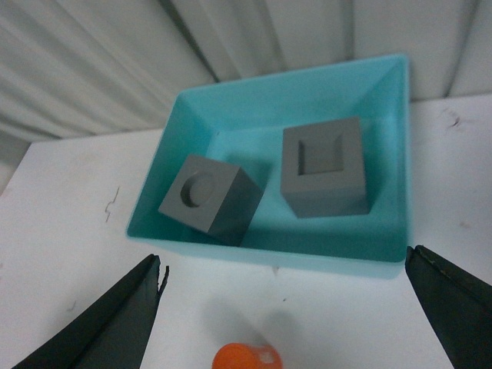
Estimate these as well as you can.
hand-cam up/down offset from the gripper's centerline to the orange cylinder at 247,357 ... down 8 inches
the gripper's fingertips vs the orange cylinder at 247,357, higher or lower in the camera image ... higher
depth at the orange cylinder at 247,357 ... 11 inches
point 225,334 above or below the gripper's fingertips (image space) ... below
